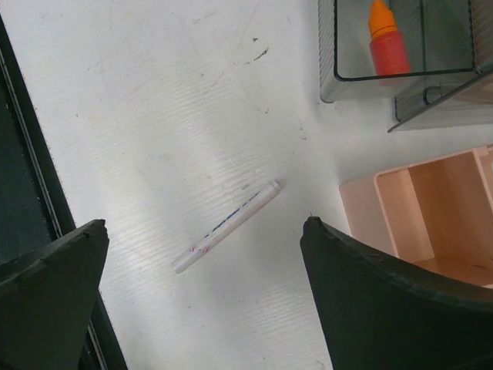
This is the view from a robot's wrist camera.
**Question:** How far is the yellow cap beyond where the jaws currently end, along the gripper axis in cm? A rough figure will do.
**Answer:** 15 cm.

**Question:** From the wrist camera, does the yellow cap show up left or right of the gripper?
**Answer:** Right.

**Question:** Fingertips to the peach file rack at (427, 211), what's the distance in cm? A rough figure will do.
**Answer:** 22 cm.

**Question:** Tell me how much farther the gripper must advance to line up with the orange bottle. (in cm) A rough figure will do.
**Answer:** 14 cm.

**Question:** How far must the arm move sideways so the gripper is aligned with the orange bottle in cm? A rough figure will do.
**Answer:** Right by 13 cm.

